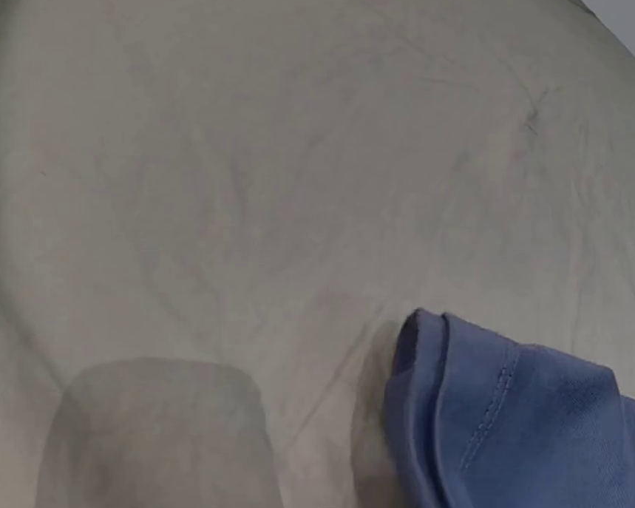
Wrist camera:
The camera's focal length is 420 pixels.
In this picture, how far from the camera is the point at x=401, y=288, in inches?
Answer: Maybe 5.2 inches.
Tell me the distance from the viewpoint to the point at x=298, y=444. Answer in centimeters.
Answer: The depth is 9.6 centimeters.
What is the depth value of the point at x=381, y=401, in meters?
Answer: Close to 0.109 meters.
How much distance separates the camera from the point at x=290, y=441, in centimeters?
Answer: 9.6 centimeters.
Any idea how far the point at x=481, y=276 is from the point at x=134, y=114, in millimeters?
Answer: I get 137 millimeters.
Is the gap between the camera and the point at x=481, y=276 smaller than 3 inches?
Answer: Nope
